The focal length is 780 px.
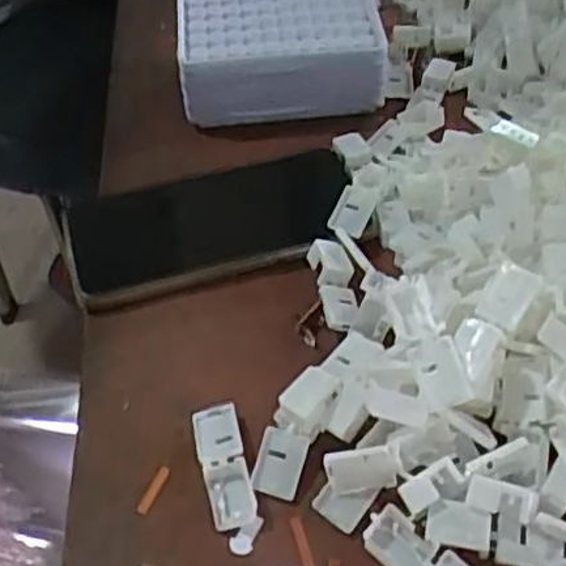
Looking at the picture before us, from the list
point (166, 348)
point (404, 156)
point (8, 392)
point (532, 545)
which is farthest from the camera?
point (8, 392)

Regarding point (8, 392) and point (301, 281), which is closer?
point (301, 281)

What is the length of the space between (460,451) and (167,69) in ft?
1.232

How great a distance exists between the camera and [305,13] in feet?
1.694

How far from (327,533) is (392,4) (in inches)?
19.30

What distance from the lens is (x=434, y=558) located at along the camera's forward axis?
0.306m

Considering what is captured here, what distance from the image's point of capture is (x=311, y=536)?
12.65 inches

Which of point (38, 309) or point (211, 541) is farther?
point (38, 309)

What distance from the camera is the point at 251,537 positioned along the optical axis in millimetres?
322

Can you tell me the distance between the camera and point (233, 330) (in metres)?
0.401

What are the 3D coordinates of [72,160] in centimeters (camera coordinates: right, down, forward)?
(-23.2, -13.6, 85.7)

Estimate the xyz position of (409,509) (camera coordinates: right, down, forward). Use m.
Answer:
(0.051, 0.091, 0.315)

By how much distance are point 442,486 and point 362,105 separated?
11.39 inches

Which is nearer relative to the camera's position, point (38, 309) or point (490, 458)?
point (490, 458)

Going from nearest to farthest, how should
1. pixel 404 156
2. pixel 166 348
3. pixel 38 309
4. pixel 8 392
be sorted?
pixel 166 348 → pixel 404 156 → pixel 8 392 → pixel 38 309

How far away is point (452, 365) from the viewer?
31.6 centimetres

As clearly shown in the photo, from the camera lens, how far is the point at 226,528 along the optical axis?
32.3 cm

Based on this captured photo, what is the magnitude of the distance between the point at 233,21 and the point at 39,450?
0.527m

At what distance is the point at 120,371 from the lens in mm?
384

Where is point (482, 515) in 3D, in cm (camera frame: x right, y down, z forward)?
(7.9, 9.2, 30.9)

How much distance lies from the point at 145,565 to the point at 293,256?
0.588 ft

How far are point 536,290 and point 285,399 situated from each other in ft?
0.386

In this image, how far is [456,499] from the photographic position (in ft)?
1.032
